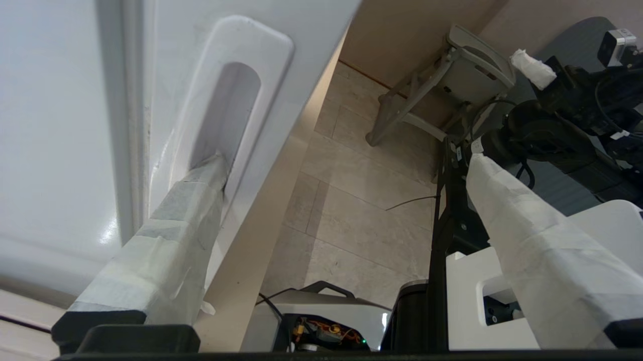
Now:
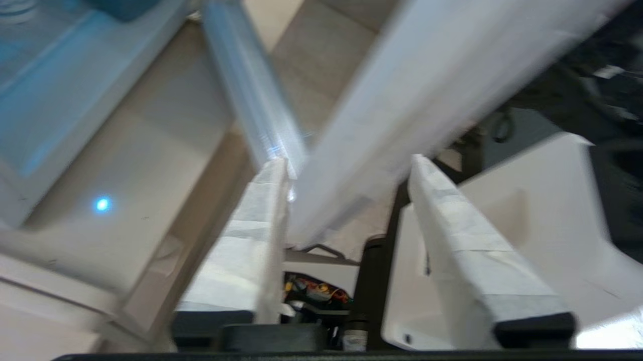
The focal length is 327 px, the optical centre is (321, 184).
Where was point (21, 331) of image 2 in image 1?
out of view
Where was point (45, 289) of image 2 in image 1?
out of view
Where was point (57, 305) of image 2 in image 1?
out of view
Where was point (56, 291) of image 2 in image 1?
out of view
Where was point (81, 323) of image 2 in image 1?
out of view
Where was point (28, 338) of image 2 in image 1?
out of view
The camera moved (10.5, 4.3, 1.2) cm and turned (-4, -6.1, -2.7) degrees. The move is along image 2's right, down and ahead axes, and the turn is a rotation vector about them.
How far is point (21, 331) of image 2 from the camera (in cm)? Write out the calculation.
Match in image 1: out of view, so can't triangulate
Depth: about 26.1 cm
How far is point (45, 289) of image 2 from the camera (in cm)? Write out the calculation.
Match in image 1: out of view, so can't triangulate
Depth: about 26.5 cm
